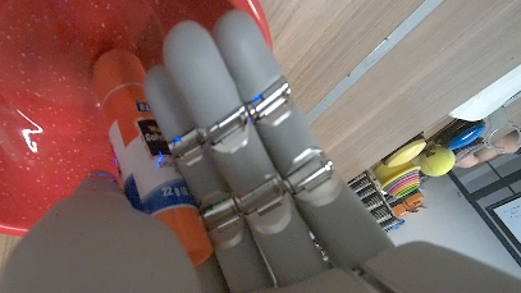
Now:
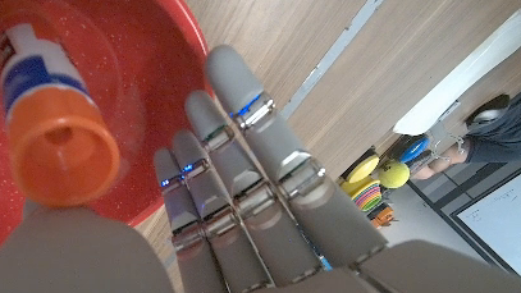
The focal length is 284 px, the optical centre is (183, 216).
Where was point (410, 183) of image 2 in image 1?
[450, 171]
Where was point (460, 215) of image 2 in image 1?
[496, 209]
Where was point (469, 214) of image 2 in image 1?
[507, 209]
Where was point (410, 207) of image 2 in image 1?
[442, 196]
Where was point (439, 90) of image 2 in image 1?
[514, 72]
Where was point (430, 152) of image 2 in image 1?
[482, 141]
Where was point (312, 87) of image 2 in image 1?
[376, 61]
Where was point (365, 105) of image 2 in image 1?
[428, 85]
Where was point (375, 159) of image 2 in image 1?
[421, 143]
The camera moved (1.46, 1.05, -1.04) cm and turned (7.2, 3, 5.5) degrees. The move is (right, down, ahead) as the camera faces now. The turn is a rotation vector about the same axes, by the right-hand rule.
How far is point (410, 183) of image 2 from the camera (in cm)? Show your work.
Same point in image 1: (450, 171)
Lens distortion: small
Without the rotation = (450, 171) rotated by (-7.2, -3, -5.5) degrees = (416, 185)
Parallax in x = 416 - 410 = 6 px, too small to triangulate
Estimated depth: about 166.9 cm
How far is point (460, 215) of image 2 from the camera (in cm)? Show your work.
Same point in image 1: (496, 209)
Lens distortion: small
Without the rotation = (496, 209) rotated by (-7.2, -3, -5.5) degrees = (464, 216)
Parallax in x = 464 - 460 = 4 px, too small to triangulate
Estimated depth: about 146.8 cm
